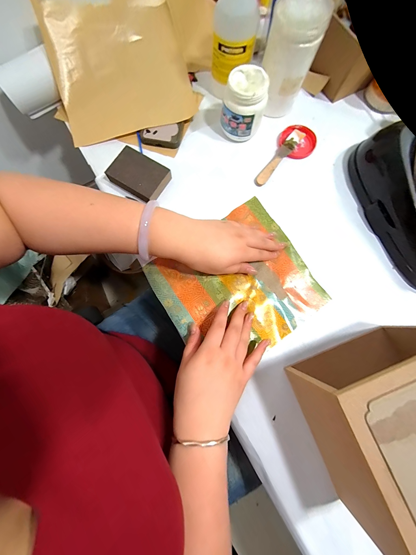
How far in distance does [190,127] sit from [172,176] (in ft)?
0.372

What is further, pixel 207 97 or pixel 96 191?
pixel 207 97

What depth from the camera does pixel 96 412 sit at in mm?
181

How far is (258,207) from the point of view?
1.336ft

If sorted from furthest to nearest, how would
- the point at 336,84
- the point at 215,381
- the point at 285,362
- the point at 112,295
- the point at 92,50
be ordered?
1. the point at 112,295
2. the point at 336,84
3. the point at 92,50
4. the point at 285,362
5. the point at 215,381

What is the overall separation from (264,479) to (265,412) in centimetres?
8.8

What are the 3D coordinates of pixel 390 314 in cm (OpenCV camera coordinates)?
(30.1, 6.0, 37.6)

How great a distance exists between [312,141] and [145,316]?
512mm

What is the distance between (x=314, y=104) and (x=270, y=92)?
0.124 meters

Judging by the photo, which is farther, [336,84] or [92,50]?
[336,84]

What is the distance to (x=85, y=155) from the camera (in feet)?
1.400

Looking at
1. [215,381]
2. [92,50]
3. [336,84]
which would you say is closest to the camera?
[215,381]

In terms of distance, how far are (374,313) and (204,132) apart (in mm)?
456

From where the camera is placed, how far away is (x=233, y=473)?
439mm

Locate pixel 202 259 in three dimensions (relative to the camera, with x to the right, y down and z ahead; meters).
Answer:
(-0.008, -0.026, 0.312)

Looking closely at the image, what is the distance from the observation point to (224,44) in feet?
1.204

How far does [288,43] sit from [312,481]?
65.2cm

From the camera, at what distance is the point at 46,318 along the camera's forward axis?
0.687 feet

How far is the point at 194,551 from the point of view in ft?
0.740

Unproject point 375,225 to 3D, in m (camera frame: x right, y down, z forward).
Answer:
(0.294, -0.093, 0.394)

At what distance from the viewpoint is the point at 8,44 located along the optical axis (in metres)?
0.324

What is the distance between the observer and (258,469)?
33.5 centimetres

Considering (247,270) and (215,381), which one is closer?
(215,381)
